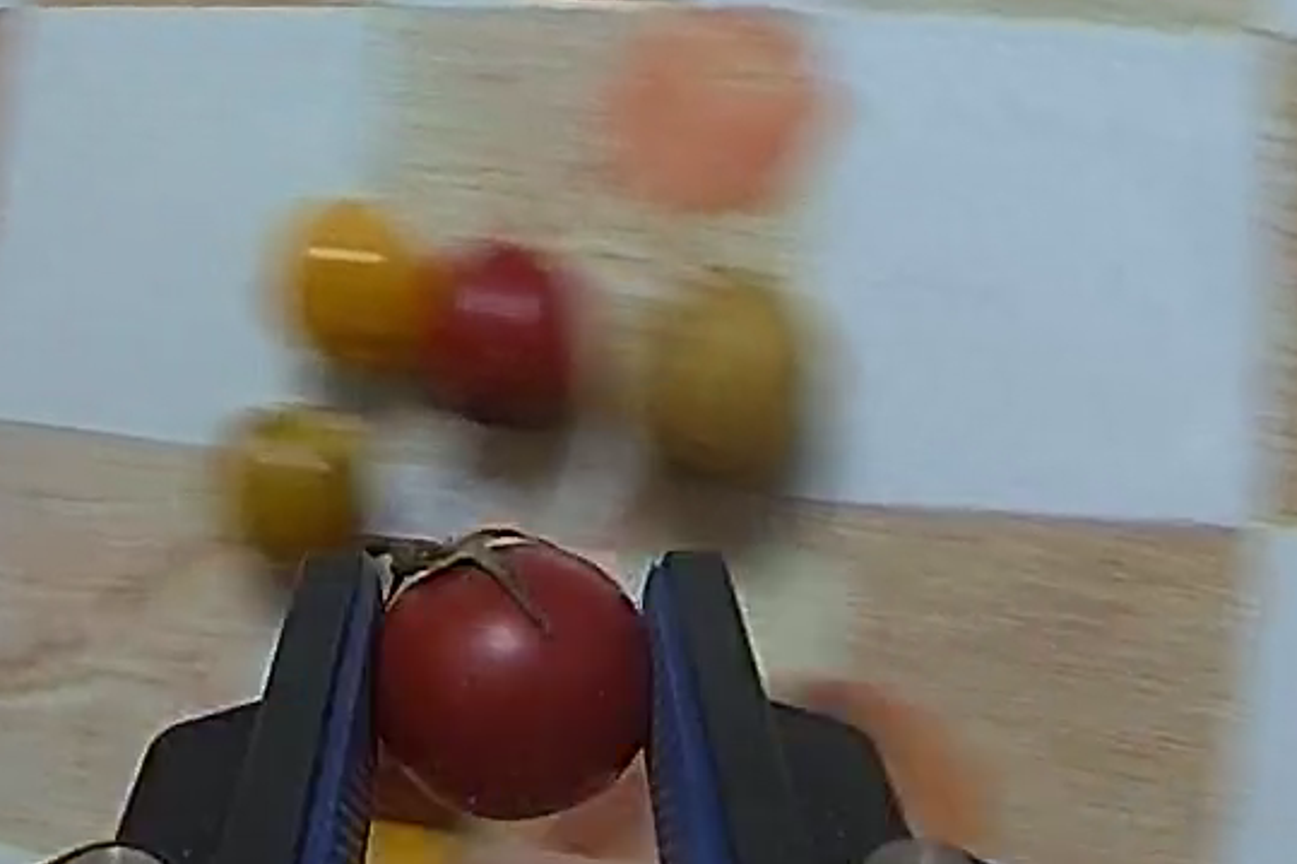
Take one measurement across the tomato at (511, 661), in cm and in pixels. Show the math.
Physical size ≈ 2.2 cm
Edge pixels: (511, 533), (511, 819)
Size in the image = 819 − 533 = 286 px
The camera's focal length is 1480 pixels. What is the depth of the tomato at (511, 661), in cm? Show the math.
Depth = focal length × physical size / size in the image = 1480 × 2.2 / 286 = 11.4 cm
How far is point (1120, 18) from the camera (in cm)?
18.9
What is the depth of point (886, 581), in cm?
18.3
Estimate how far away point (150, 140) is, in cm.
22.1
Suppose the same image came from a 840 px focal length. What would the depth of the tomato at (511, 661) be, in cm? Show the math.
Depth = focal length × physical size / size in the image = 840 × 2.2 / 286 = 6.5 cm
